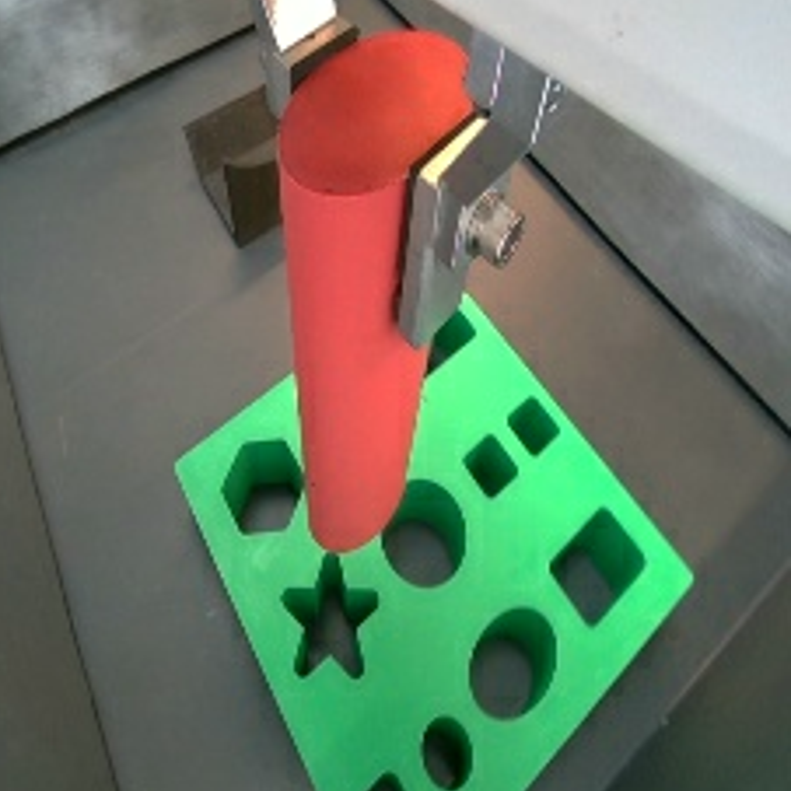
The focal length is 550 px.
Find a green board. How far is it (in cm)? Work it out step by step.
Position in the image: (456, 680)
Edge pixels: (273, 687), (586, 445)
Size in the image = sqrt((586 - 273)^2 + (687 - 445)^2) = 396 px
Actual size: about 22.6 cm
Depth = focal length * actual size / size in the image = 550 * 22.6 / 396 = 31.4 cm
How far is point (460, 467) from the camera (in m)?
0.35
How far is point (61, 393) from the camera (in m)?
0.44
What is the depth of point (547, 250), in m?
0.50
